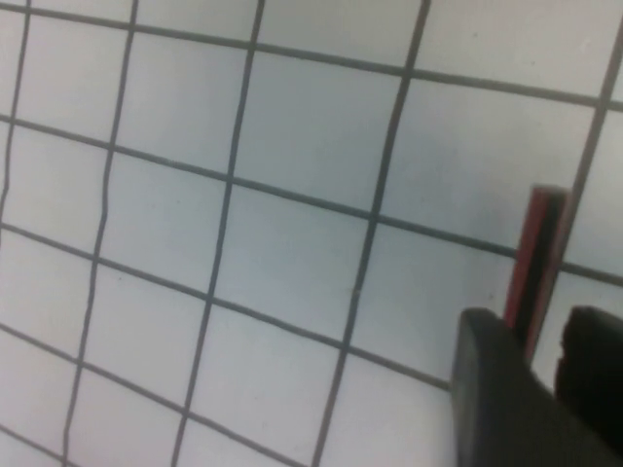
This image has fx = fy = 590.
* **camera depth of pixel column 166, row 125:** 28 centimetres
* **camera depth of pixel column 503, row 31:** 22 centimetres
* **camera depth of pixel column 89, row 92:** 30 centimetres
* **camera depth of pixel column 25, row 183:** 33 centimetres
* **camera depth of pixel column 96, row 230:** 31 centimetres
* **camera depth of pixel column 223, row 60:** 27 centimetres
